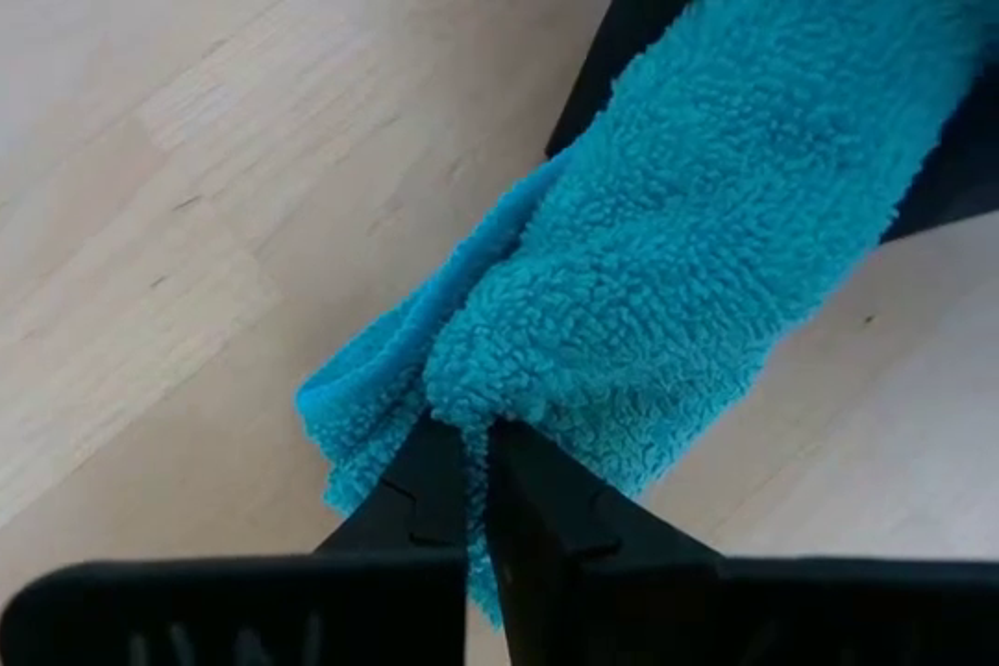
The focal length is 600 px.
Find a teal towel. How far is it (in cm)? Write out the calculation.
Location: (596, 322)
Endpoints: (565, 151), (766, 356)
Size in the image = √((766 − 565)² + (356 − 151)²) = 287 px
Physical size ≈ 4.8 cm
Depth = focal length × physical size ÷ size in the image = 600 × 4.8 ÷ 287 = 10.0 cm
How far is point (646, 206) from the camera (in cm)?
9.8
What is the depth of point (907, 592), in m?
0.034
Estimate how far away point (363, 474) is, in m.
0.105
